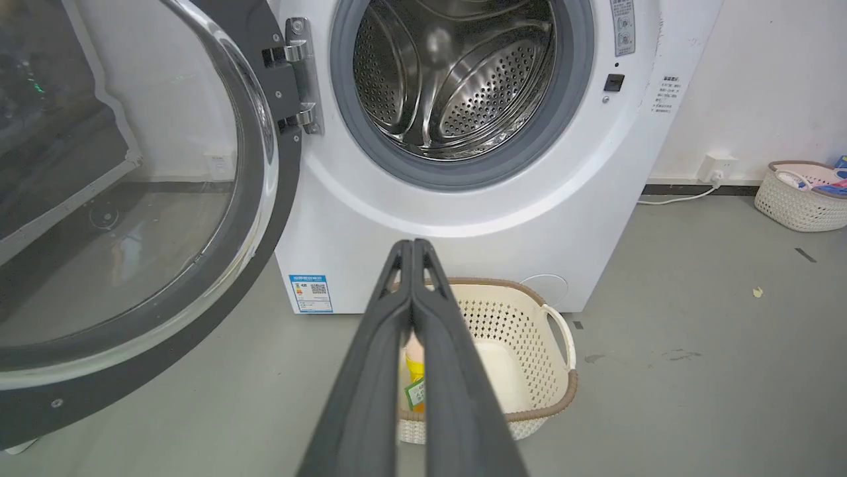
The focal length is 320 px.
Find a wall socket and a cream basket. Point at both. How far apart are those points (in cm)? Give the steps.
Wall socket: at (718, 161), depth ~ 103.8 cm
Cream basket: at (533, 379), depth ~ 54.7 cm
Offset across the image ~ 94.5 cm
Depth offset = 103.8 - 54.7 = 49.1 cm
Straight-line distance = sqrt(offset across the image**2 + depth offset**2) = sqrt(94.5**2 + 49.1**2) = 106.5 cm
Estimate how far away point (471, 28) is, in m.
0.694
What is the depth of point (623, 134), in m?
0.450
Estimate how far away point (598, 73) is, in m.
0.418
